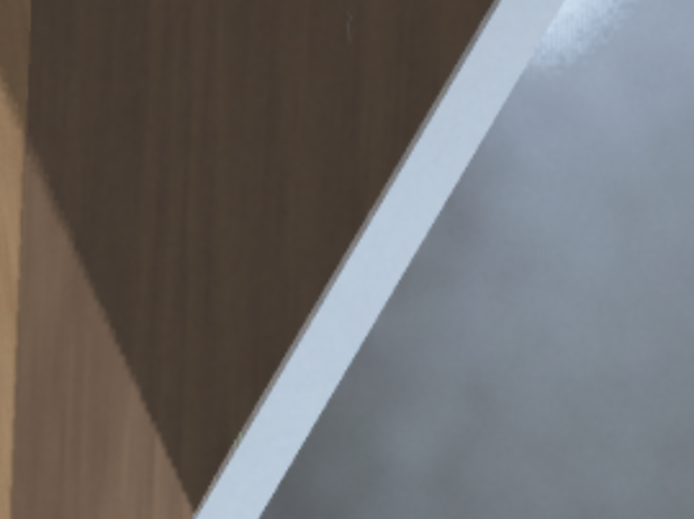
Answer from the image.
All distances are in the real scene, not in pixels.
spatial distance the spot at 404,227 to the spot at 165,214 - 89 mm.
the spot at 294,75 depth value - 231 mm.
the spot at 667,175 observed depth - 226 mm.
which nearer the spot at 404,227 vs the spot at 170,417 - The spot at 404,227.
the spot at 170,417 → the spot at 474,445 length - 58 mm.
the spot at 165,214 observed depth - 236 mm.
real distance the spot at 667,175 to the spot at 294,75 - 72 mm.
